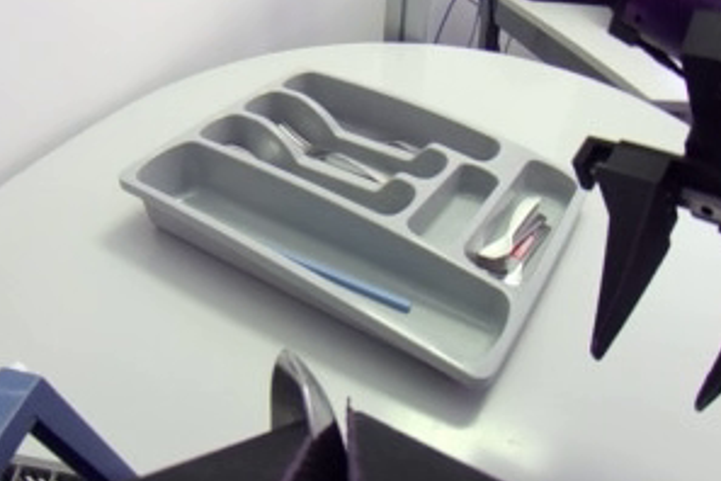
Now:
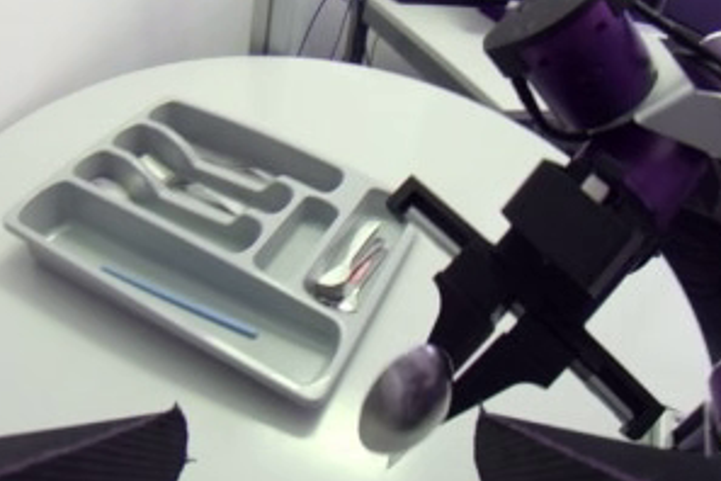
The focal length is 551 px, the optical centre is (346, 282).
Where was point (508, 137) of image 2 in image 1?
[659, 124]
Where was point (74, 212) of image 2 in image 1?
[201, 178]
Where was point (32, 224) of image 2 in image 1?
[154, 184]
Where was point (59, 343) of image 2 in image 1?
[179, 312]
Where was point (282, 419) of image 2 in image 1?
[440, 403]
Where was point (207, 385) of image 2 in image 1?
[354, 363]
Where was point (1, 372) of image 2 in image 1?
[107, 341]
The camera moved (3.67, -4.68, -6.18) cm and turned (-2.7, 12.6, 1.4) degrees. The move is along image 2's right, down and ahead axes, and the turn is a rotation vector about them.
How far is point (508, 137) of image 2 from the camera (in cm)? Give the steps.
Match in image 1: (659, 124)
Lens distortion: too large to triangulate
Estimated depth ≈ 82.7 cm
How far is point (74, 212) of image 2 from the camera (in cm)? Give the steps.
Match in image 1: (201, 178)
Lens distortion: too large to triangulate
Estimated depth ≈ 53.8 cm
